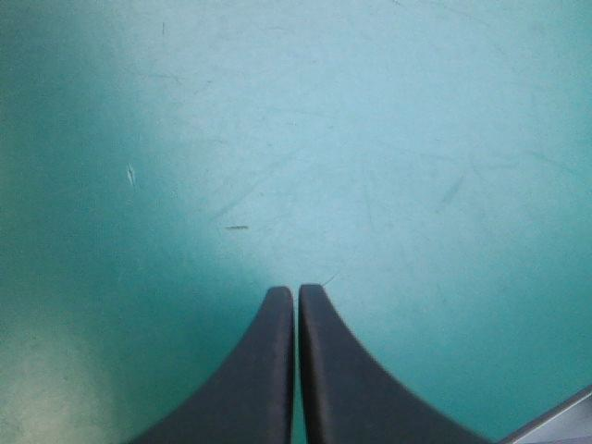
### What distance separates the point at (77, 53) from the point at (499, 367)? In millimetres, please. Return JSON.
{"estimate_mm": 238}

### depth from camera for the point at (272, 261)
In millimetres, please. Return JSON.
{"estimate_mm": 204}

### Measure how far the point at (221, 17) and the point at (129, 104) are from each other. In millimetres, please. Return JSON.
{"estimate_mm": 61}

